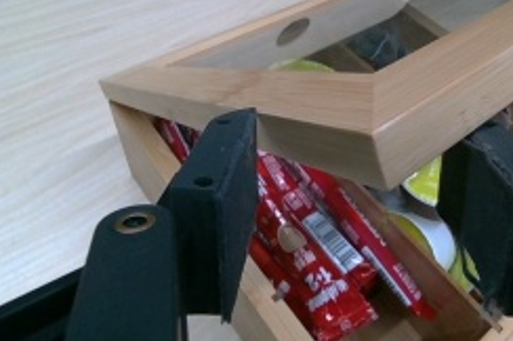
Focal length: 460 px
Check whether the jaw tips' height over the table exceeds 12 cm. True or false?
true
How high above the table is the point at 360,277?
6.2 cm
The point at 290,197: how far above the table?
6.9 cm
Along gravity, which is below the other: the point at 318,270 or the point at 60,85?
the point at 60,85
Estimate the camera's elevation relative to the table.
27.2 cm
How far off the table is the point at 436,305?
5.5 cm
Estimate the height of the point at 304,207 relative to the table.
6.7 cm
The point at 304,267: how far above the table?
8.0 cm
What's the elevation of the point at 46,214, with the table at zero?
0.0 cm
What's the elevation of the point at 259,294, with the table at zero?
7.4 cm
